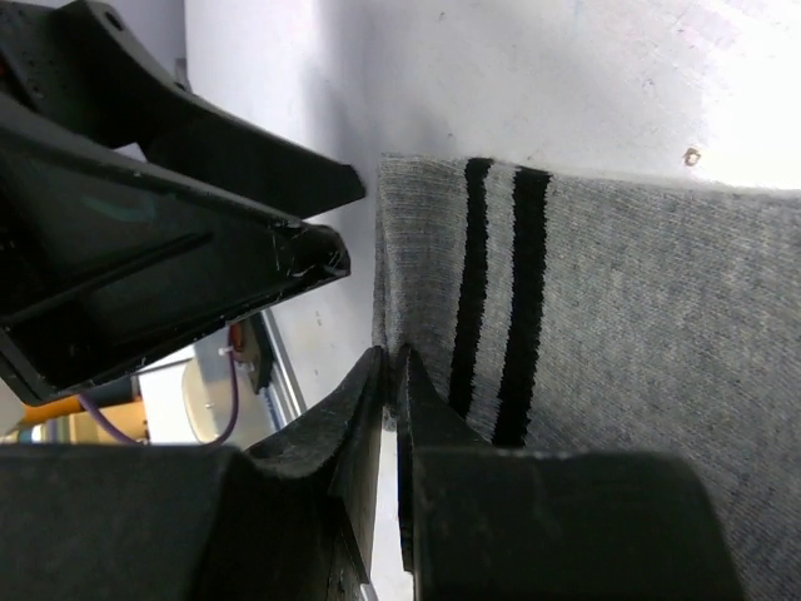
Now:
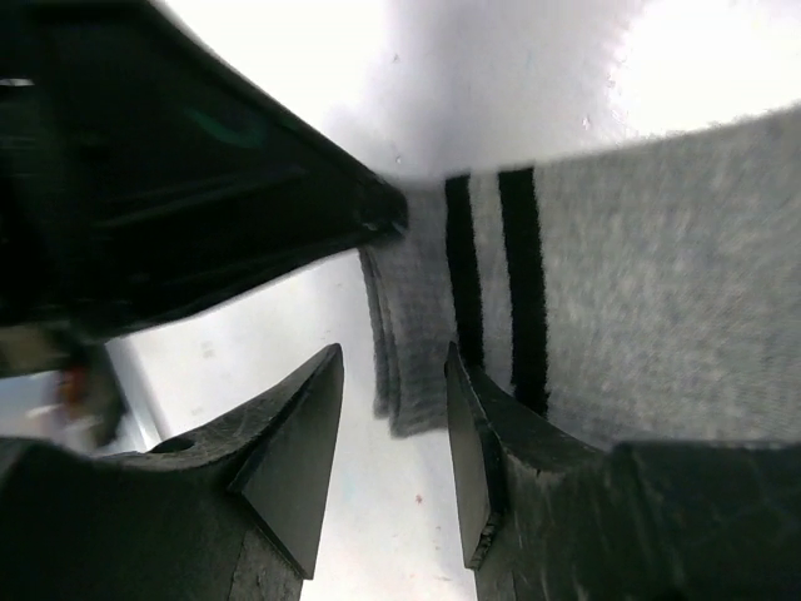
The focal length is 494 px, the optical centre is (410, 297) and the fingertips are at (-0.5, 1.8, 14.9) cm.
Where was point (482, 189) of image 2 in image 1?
[497, 191]
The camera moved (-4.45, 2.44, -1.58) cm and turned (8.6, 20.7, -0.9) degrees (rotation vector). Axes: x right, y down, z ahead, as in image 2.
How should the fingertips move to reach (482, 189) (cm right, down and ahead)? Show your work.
In image 1: (497, 191)
Lens distortion: small
Corrected for the turn = (497, 191) rotated by (-8.6, -20.7, 0.9) degrees = (317, 267)
Disparity in x = 317 - 482 = -165 px
Pixels from centre = 317 - 410 = -93 px
Depth = (focal length × move right - pixels from centre × move ahead) / disparity = (494 × (-4.45) - (-93) × (-1.58)) / (-165) = (-2198.3 - 146.94) / (-165) = -2345.24 / (-165) = 14.2 cm
Right of the camera = (x - centre x) × depth / focal length = (482 - 410) × 14.2 / 494 = 2.1 cm
Down from the camera = (y - centre y) × depth / focal length = (189 - 297) × 14.2 / 494 = -3.1 cm
From the fingertips = (right, down, depth) - fingertips = (2.1, -3.1, 14.2) - (-0.5, 1.8, 14.9) = (2.6, -4.9, -0.7) cm
Would the fingertips close on that exact spot? no
